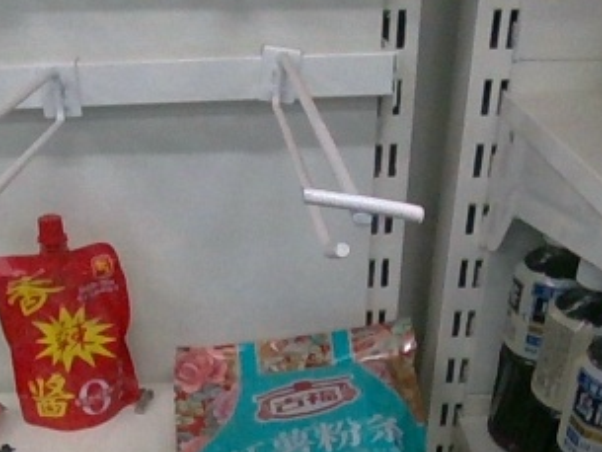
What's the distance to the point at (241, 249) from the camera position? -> Roughly 64.0 cm.
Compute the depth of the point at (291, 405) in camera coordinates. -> Looks like 58.1 cm.
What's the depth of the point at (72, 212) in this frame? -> Looks like 60.5 cm.
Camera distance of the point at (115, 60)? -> 55.3 cm or so.
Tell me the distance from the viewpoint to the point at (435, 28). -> Estimated at 61.8 cm.
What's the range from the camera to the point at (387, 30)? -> Somewhere near 59.3 cm.
